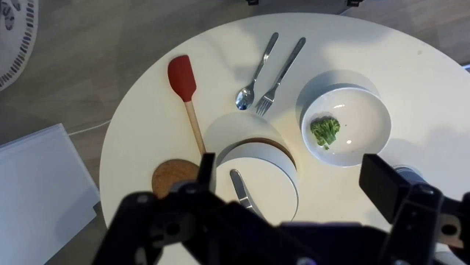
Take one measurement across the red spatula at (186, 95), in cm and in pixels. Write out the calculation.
Physical size: about 24.6 cm
Edge pixels: (176, 57), (201, 153)
Size in pixels = sqrt((201 - 176)^2 + (153 - 57)^2) = 99 px
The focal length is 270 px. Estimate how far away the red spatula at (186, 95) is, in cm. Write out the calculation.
Depth = focal length * physical size / size in pixels = 270 * 24.6 / 99 = 67.1 cm
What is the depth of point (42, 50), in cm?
152.9
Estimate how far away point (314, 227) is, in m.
0.095
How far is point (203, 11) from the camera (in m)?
1.285
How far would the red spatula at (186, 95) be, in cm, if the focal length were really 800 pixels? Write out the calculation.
Depth = focal length * physical size / size in pixels = 800 * 24.6 / 99 = 198.8 cm
